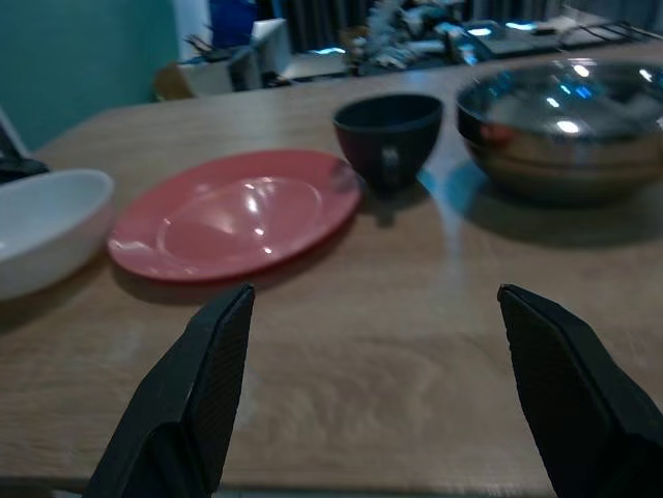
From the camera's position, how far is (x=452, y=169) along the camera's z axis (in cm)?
38.0

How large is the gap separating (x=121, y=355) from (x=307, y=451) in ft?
0.437

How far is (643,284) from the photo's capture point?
23.6cm

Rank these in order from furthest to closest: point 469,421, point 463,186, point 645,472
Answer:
point 463,186, point 469,421, point 645,472

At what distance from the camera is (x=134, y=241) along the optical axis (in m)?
0.332

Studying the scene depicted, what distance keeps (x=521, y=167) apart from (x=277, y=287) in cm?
18.6

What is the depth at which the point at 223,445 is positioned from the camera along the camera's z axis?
80 millimetres

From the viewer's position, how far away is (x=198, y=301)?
0.282m

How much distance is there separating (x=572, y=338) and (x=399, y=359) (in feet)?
0.481

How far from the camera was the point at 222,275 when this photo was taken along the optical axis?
27.7 cm

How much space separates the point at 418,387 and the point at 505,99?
270 mm

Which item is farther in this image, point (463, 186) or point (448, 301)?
point (463, 186)

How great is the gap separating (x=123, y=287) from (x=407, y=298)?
205mm

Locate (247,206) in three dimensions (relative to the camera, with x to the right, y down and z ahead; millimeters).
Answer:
(-73, -33, 369)

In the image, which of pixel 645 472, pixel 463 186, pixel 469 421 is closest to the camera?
pixel 645 472

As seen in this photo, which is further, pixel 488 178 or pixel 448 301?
pixel 488 178

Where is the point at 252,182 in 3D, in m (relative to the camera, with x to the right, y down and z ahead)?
(-0.075, -0.059, 0.404)

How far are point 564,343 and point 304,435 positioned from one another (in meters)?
0.145

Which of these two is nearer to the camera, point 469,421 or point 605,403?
point 605,403

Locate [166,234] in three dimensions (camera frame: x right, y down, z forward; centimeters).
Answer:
(-13.6, -0.8, 34.8)

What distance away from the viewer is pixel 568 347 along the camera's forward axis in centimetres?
7.8

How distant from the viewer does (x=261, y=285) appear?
0.285 meters

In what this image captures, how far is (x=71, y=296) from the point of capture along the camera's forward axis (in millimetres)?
311
